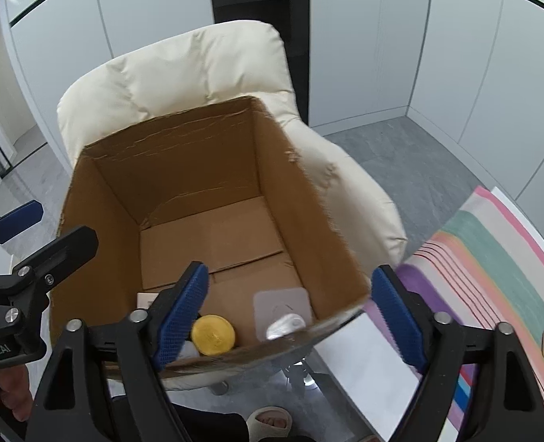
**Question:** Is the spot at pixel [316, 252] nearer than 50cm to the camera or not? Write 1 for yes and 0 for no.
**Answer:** 1

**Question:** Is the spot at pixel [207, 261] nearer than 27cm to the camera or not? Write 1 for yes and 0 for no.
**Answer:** 0

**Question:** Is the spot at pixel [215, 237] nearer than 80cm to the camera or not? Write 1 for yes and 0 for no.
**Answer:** 1

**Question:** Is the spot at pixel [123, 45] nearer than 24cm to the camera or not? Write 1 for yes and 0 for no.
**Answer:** 0

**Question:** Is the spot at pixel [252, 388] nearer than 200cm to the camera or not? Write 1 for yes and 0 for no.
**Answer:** 1

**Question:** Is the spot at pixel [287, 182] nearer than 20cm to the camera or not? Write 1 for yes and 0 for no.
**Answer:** 0

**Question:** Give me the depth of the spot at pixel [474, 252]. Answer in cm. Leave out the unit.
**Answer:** 32.4

